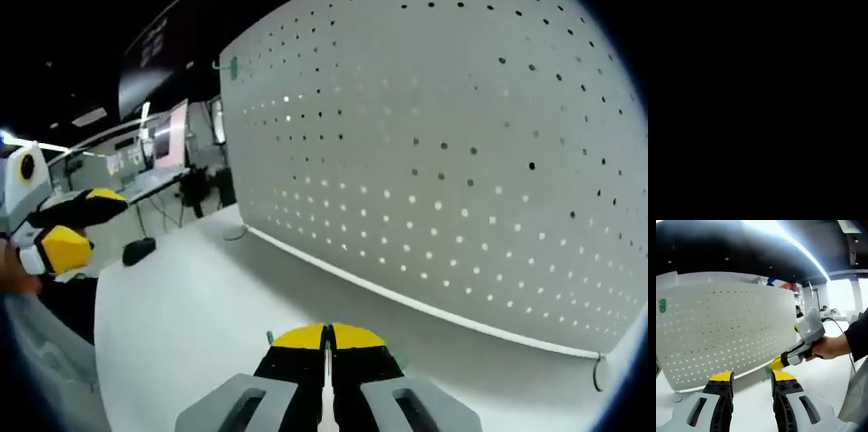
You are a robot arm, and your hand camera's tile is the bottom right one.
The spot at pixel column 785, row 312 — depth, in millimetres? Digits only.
501
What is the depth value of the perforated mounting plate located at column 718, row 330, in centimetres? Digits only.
28.4
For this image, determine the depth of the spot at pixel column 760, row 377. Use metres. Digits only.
0.328
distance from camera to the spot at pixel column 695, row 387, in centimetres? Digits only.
22.1
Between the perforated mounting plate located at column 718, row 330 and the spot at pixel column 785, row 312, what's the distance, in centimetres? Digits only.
35.8
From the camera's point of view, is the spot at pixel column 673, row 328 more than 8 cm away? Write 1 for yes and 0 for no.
1
